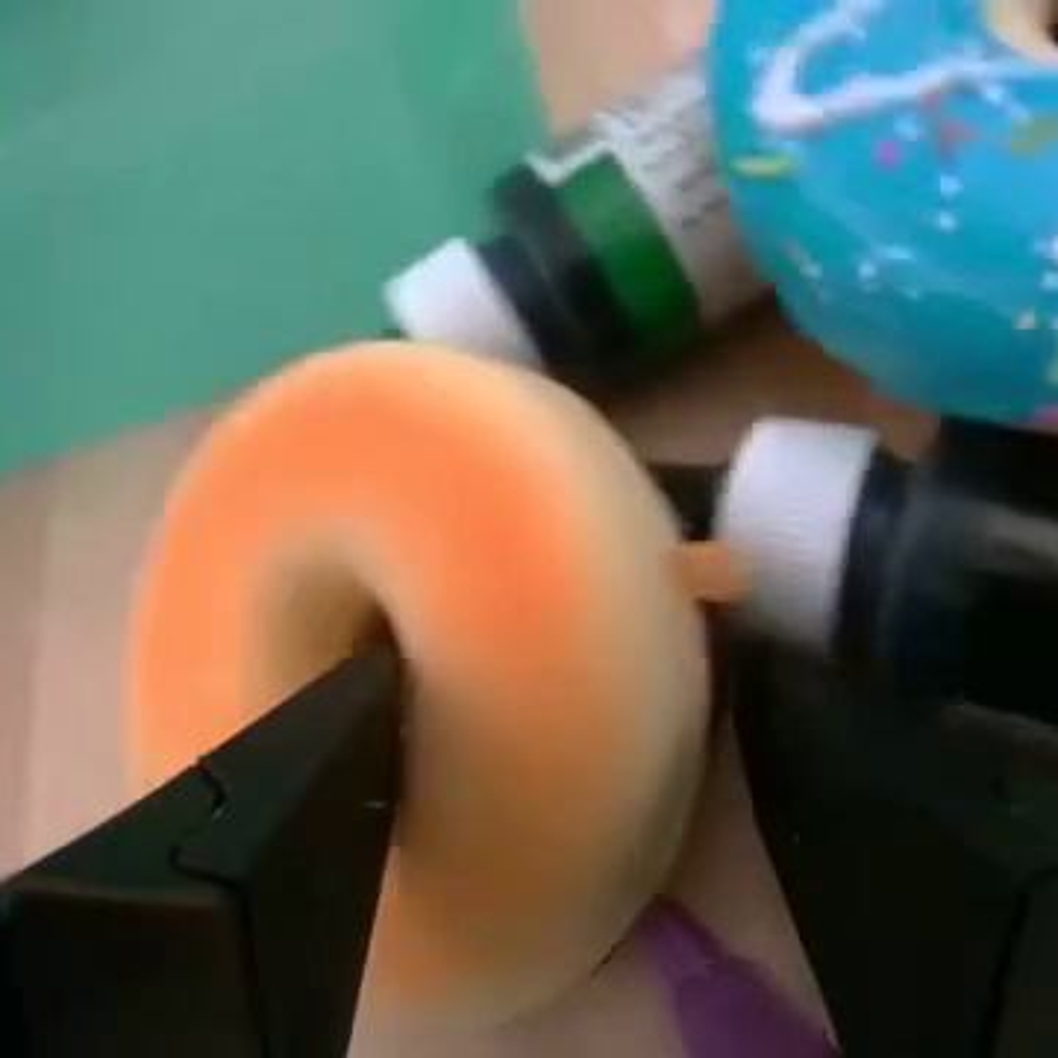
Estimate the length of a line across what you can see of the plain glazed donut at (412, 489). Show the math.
Real span ≈ 7.1 cm
Edge pixels: (210, 438), (655, 890)
Span in the image = sqrt((655 - 210)^2 + (890 - 438)^2) = 634 px
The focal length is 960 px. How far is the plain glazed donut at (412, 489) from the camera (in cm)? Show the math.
Depth = focal length * real span / span in the image = 960 * 7.1 / 634 = 10.8 cm
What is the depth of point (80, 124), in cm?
12.5
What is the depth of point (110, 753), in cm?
15.6
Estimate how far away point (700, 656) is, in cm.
9.5
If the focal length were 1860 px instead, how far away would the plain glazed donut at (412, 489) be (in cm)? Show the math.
Depth = focal length * real span / span in the image = 1860 * 7.1 / 634 = 20.8 cm
